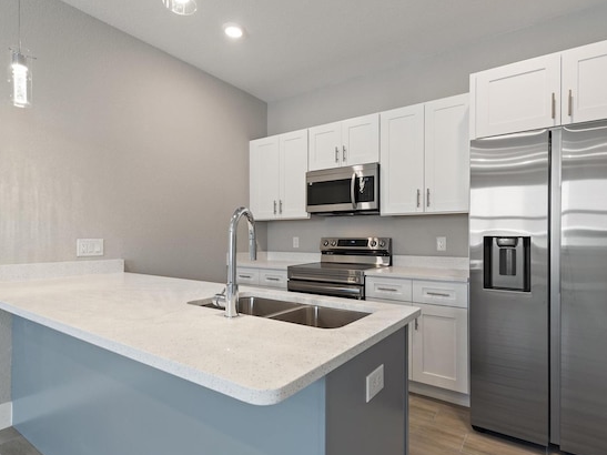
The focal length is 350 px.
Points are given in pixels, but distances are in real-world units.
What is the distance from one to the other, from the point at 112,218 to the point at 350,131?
6.97ft

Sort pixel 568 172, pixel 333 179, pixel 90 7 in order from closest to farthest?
pixel 568 172, pixel 90 7, pixel 333 179

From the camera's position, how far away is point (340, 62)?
128 inches

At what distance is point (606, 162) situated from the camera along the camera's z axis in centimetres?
177

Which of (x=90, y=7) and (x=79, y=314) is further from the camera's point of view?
(x=90, y=7)

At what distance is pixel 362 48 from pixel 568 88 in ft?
5.37

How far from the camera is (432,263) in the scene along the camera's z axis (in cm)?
305

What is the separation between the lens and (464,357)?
239 centimetres

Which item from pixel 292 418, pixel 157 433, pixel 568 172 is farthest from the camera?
pixel 568 172

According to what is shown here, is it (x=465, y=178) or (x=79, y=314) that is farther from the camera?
(x=465, y=178)

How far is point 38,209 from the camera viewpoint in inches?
91.1

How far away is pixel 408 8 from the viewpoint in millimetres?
2448

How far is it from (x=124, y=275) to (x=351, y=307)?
1826mm

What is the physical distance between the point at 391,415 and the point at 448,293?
4.58 ft

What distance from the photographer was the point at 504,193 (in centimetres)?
204

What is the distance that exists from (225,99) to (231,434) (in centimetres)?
332

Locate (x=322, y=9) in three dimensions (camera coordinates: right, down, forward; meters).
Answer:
(0.14, -1.55, 2.48)

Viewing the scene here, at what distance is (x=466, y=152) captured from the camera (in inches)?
103

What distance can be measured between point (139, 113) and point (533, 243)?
2991 millimetres

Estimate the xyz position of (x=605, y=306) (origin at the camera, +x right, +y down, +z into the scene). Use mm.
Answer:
(1549, 407, 1764)

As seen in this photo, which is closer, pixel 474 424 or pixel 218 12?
pixel 474 424

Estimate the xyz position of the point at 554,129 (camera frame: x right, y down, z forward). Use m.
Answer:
(1.40, -0.55, 1.93)

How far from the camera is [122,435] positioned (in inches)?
56.5
